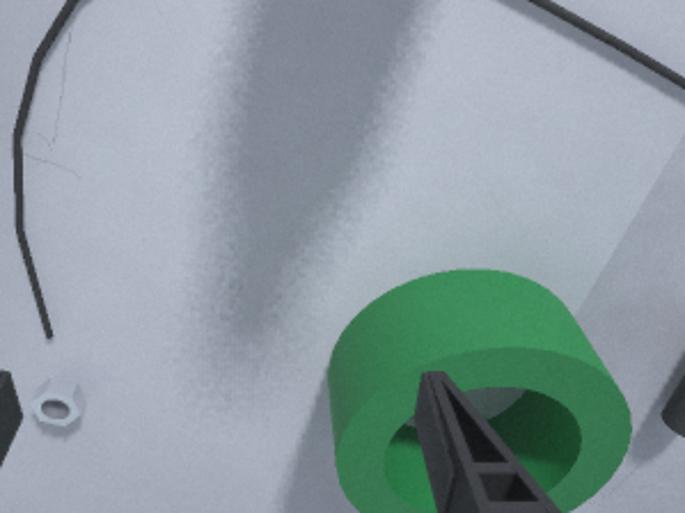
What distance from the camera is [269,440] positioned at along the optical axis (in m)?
0.30

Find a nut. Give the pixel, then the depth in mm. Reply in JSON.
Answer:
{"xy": [56, 408], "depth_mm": 274}

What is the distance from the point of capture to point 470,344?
0.22 m

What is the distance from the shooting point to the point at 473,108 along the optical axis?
222 millimetres

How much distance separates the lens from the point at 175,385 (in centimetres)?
27.9

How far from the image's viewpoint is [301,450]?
0.31 metres

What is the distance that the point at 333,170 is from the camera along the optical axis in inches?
9.03
